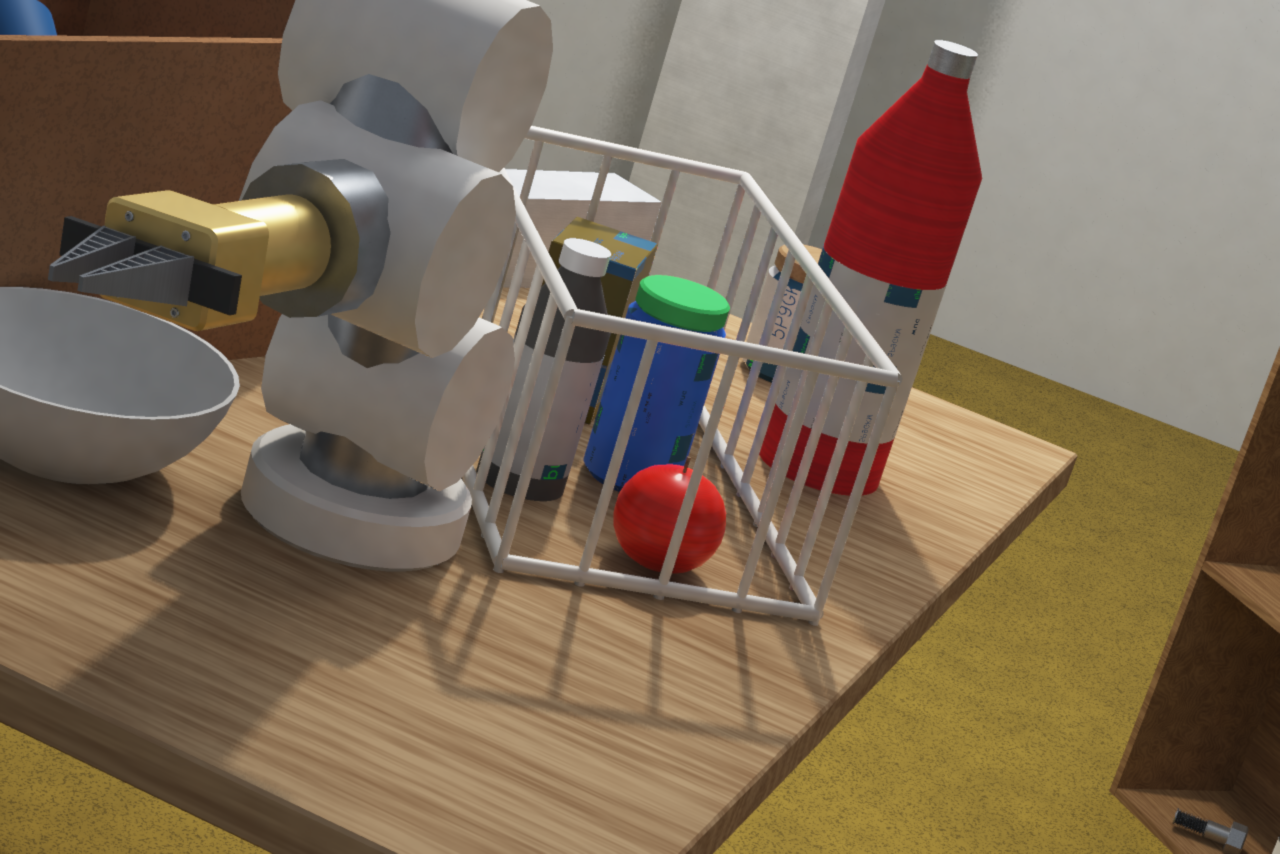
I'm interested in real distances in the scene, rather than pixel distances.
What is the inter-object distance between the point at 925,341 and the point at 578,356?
29.8cm

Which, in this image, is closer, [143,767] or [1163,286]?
[143,767]

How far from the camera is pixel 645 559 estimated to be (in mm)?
1730

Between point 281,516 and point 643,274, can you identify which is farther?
point 643,274

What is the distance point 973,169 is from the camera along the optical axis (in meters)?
1.905

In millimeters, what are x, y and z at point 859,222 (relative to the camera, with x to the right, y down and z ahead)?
(147, -137, 1909)

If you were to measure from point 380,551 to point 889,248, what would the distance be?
458 millimetres

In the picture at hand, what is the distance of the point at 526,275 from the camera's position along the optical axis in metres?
2.187

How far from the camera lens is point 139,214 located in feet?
4.368

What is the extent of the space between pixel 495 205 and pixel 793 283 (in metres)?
0.671

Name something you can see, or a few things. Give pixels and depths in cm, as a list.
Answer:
- bottle (889, 259): 190.5 cm
- jar (665, 384): 182.2 cm

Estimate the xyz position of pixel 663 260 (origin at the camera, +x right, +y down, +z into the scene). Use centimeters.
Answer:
(2.9, -20.7, 356.0)

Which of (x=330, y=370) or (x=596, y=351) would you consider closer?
(x=330, y=370)

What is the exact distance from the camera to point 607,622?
5.450 ft

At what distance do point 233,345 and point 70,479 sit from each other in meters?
0.281

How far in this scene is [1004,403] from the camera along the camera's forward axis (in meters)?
4.352

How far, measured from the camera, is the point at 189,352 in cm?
171.3

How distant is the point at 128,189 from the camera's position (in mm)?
1743
